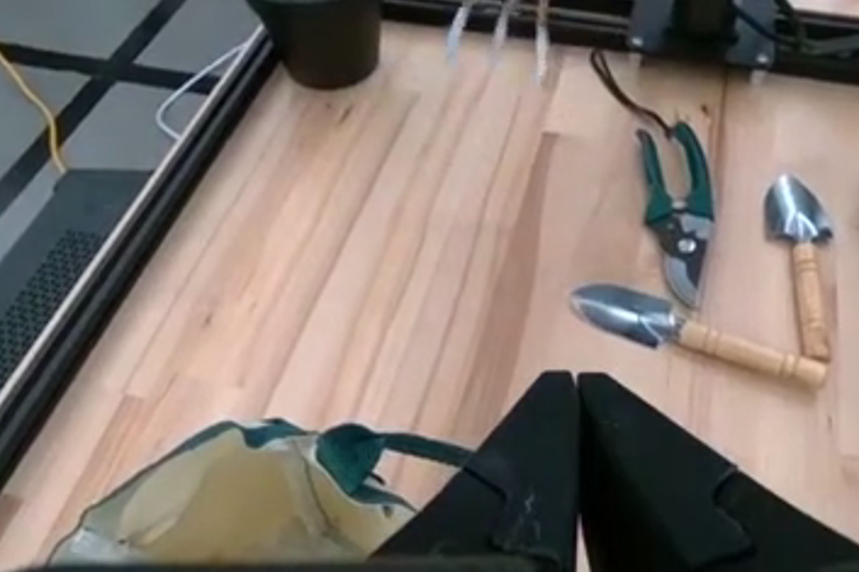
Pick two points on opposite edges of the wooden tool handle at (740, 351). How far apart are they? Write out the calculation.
Physical span ≈ 9.3 cm
Endpoints: (680, 332), (826, 378)
Span in pixels = √((826 − 680)² + (378 − 332)²) = 153 px
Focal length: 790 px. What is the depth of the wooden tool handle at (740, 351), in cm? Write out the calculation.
Distance from the camera = focal length × physical span / span in pixels = 790 × 9.3 / 153 = 48.0 cm
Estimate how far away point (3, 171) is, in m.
1.803
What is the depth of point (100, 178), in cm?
83.7
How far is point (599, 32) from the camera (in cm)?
70.7
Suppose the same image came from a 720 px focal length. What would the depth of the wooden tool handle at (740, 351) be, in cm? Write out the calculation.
Distance from the camera = focal length × physical span / span in pixels = 720 × 9.3 / 153 = 43.8 cm
